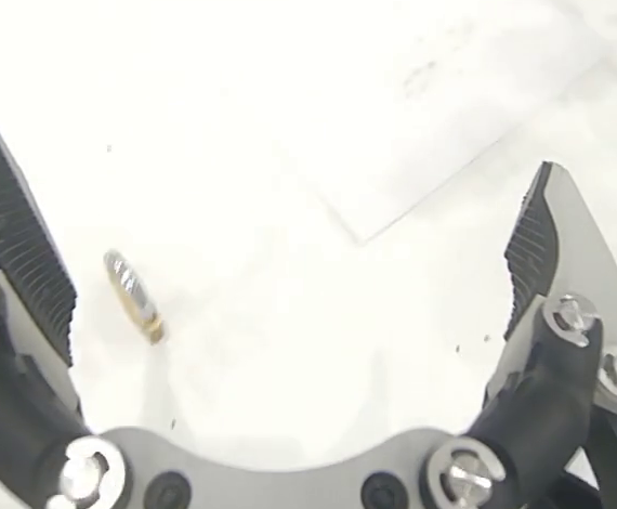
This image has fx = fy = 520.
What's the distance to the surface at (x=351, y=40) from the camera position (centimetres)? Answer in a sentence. The surface at (x=351, y=40) lies at roughly 37.5 centimetres from the camera.
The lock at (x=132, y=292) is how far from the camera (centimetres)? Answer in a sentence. In this image, the depth of the lock at (x=132, y=292) is roughly 24.1 centimetres.
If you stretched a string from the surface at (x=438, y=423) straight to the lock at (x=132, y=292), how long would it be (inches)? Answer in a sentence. From the surface at (x=438, y=423) to the lock at (x=132, y=292) it is 7.1 inches.
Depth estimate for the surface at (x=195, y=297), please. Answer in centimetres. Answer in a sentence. The camera is separated from the surface at (x=195, y=297) by 30.0 centimetres.
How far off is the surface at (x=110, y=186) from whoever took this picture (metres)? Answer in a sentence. The surface at (x=110, y=186) lies at roughly 0.308 metres from the camera.
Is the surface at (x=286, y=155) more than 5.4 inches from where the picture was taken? yes
